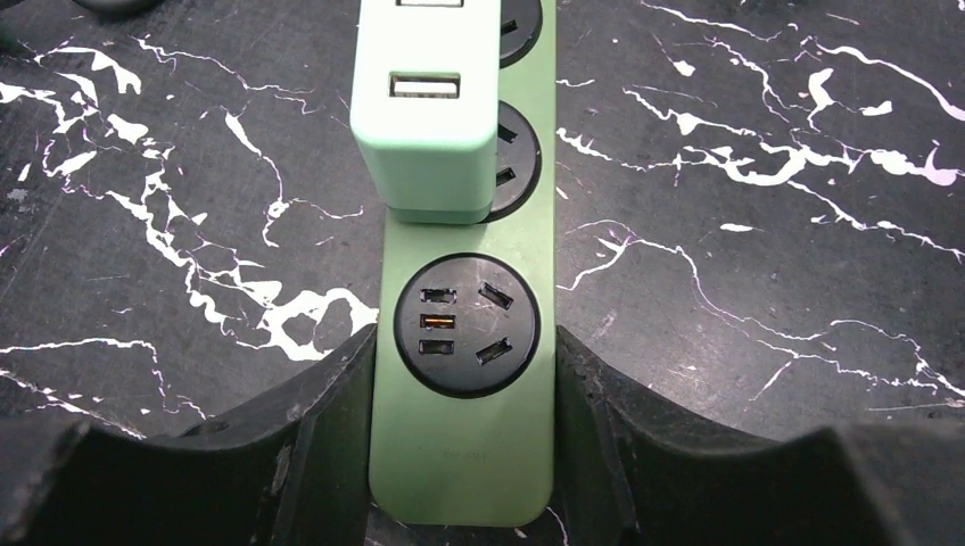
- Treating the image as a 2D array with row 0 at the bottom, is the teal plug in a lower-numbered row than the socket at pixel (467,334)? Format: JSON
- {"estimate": "no"}
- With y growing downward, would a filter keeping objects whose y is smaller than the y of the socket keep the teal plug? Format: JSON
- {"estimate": "yes"}
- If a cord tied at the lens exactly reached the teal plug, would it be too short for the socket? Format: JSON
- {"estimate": "yes"}
